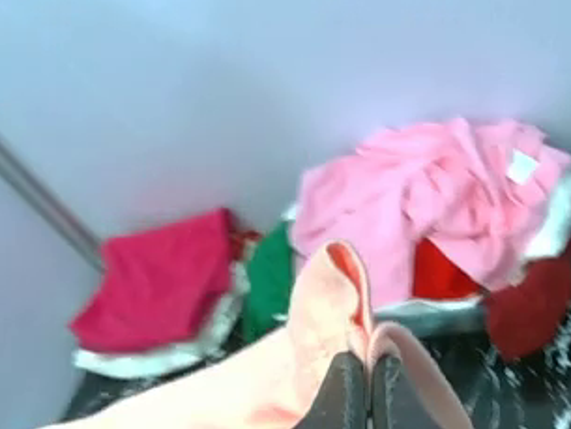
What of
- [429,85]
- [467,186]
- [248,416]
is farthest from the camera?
[429,85]

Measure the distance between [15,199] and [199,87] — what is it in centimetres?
37.9

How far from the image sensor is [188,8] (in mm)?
862

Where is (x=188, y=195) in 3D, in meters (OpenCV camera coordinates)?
(-0.138, -0.025, 1.098)

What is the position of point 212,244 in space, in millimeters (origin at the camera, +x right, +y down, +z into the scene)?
(-100, 44, 1059)

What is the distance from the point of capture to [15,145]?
3.656ft

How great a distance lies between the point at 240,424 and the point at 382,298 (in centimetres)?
57.5

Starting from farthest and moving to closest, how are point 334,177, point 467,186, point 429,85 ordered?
point 334,177 → point 429,85 → point 467,186

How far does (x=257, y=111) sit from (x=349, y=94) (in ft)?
0.409

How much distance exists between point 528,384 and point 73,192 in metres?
0.750

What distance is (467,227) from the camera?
77.6cm

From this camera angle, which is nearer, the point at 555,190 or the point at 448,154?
the point at 555,190

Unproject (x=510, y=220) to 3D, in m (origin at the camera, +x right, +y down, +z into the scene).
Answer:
(0.233, 0.005, 0.743)

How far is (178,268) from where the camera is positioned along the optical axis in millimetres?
1061

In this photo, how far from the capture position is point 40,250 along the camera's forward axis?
1158 millimetres

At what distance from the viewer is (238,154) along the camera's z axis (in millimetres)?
1008

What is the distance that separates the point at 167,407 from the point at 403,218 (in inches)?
23.52

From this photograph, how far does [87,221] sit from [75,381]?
0.831ft

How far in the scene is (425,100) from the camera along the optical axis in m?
0.858

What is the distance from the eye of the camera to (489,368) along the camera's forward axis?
0.744 meters

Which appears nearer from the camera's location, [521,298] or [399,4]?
[521,298]

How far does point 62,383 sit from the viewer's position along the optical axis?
113.9 cm
